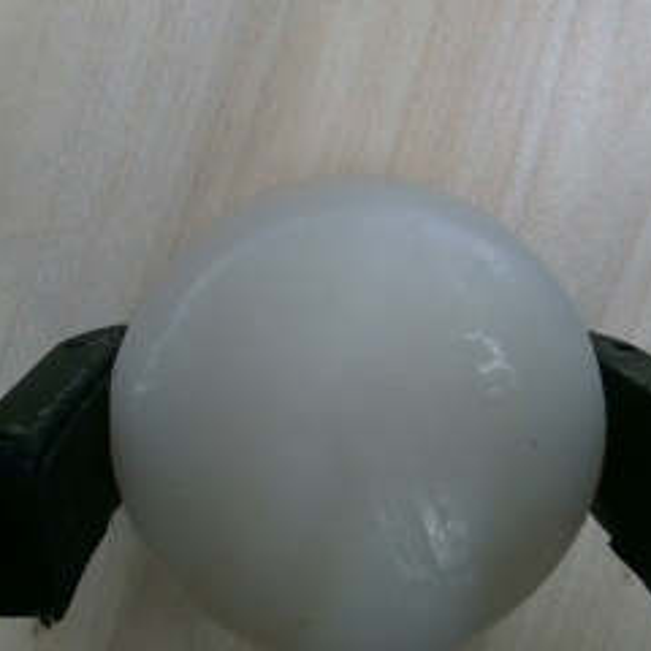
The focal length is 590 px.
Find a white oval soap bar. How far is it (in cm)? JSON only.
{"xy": [356, 389], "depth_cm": 6.7}
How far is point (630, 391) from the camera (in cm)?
7.7
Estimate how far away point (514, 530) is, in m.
0.070
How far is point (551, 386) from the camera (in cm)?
7.0
